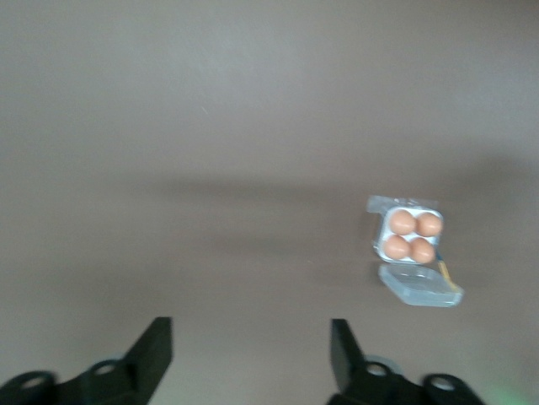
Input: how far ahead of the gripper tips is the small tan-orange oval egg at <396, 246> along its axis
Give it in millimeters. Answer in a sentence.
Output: To be level with the small tan-orange oval egg at <396, 246>, the gripper must still advance 375 mm.
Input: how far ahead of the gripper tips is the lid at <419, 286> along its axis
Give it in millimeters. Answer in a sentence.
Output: To be level with the lid at <419, 286>, the gripper must still advance 340 mm.
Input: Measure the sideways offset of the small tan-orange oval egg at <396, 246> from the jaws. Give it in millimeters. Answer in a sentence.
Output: The lateral move that lines the hand up with the small tan-orange oval egg at <396, 246> is 216 mm right.
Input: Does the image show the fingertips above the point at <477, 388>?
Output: Yes.
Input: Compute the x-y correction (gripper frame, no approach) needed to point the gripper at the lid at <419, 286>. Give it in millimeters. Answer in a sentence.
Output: Aligning the claw with the lid at <419, 286> in the tool frame takes 242 mm right and 94 mm down.
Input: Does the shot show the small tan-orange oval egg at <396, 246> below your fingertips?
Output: No.
